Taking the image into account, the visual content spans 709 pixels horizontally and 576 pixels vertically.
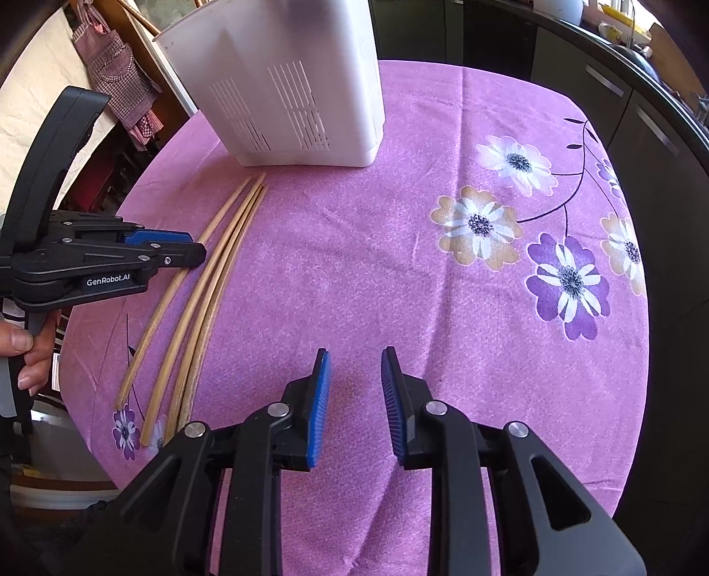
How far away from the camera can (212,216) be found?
207mm

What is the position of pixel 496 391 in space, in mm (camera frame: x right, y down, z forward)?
(75, 51, 121)

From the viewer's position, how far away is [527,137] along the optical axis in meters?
0.184

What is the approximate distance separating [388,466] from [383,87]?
0.348 metres

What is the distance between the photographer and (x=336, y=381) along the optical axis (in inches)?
5.47

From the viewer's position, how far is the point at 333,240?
0.564 feet

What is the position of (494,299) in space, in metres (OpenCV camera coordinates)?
(0.080, 0.004, 0.139)

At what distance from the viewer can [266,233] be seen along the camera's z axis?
18.6 centimetres

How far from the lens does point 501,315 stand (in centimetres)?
13.6

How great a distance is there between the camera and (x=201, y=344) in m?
0.158

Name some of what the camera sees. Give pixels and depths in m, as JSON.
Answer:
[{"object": "table", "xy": [399, 275], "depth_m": 0.156}]

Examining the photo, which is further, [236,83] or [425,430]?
[236,83]

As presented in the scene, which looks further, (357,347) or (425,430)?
(357,347)

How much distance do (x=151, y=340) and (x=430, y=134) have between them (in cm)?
28.6

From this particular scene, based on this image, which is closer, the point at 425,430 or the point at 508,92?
the point at 425,430

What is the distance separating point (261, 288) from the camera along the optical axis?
169 millimetres

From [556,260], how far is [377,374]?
0.442ft

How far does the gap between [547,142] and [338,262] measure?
0.231 m
